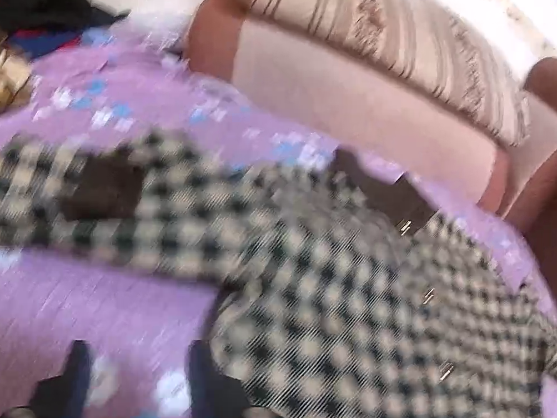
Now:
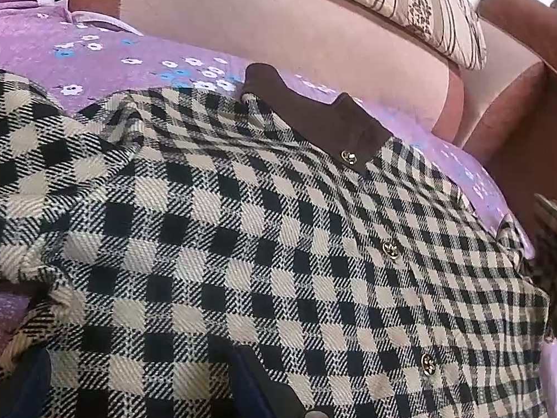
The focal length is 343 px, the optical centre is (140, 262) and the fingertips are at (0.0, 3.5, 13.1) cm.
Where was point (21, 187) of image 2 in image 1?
[218, 223]
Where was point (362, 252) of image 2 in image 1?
[406, 294]
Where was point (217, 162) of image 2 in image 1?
[325, 222]
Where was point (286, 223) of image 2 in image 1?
[361, 268]
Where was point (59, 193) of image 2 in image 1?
[242, 231]
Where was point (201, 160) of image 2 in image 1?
[316, 220]
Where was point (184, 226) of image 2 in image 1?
[305, 264]
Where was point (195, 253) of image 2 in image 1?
[310, 282]
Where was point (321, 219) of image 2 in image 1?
[383, 268]
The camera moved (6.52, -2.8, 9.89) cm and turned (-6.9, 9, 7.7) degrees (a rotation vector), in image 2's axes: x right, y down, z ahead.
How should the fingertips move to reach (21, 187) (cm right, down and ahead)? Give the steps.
In image 1: (218, 223)
Lens distortion: small
Corrected for the turn = (218, 223) rotated by (6.9, -9, -7.7) degrees = (155, 175)
Shift in x = 155 - 21 = 134 px
Pixels from centre = 155 - 140 = 15 px
Depth = (focal length · move right - pixels from centre · move ahead) / shift = (343 · 6.52 - 15 · 9.89) / 134 = (2236.36 - 148.35) / 134 = 2088.01 / 134 = 15.6 cm
Right of the camera ≈ -5.8 cm
Down from the camera ≈ -3.7 cm
Offset = (right, down, depth) - fingertips = (-5.8, -3.7, 15.6) - (0.0, 3.5, 13.1) = (-5.8, -7.2, 2.5) cm
Between the fingers? no
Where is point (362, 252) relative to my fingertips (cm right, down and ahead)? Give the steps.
In image 1: (406, 294)
Lens distortion: too large to triangulate
Depth by eye ≈ 18.5 cm
Right of the camera ≈ 14.1 cm
Down from the camera ≈ -0.6 cm
Offset = (right, down, depth) - fingertips = (14.1, -0.6, 18.5) - (0.0, 3.5, 13.1) = (14.1, -4.1, 5.4) cm
Between the fingers? no
